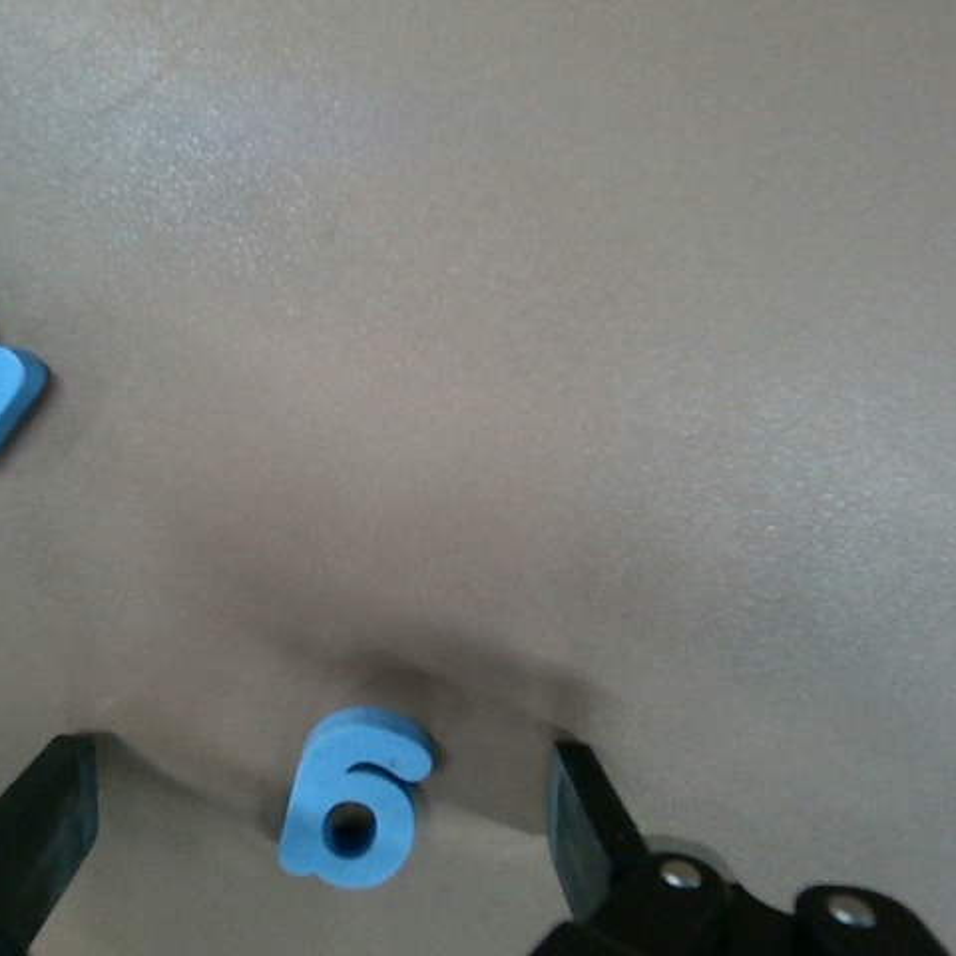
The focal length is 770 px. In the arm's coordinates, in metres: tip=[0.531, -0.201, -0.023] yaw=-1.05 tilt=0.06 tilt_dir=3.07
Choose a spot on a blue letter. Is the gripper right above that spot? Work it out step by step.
Blue letter: pixel (355, 791)
Spot straight below the gripper: (324, 778)
Offset right in the image ≈ 0.009 m
Offset up in the image ≈ 0.010 m
Image right, in the arm's axes = (cos(yaw), sin(yaw)) = (cos(-1.05), sin(-1.05)) = (0.498, -0.867)
Image up, in the arm's axes = (-sin(yaw), cos(yaw)) = (0.867, 0.498)
Move = offset right * image right + offset up * image up = 0.009 * (0.498, -0.867) + 0.010 * (0.867, 0.498) = (0.013, -0.003) m
Target = tip + move = (0.531, -0.201) + (0.013, -0.003) = (0.544, -0.204) m
Length of the move = sqrt(0.013^2 + (-0.003)^2) = 0.013 m
Lined up (within 0.02 m)? 0.013 < 0.02, so yes
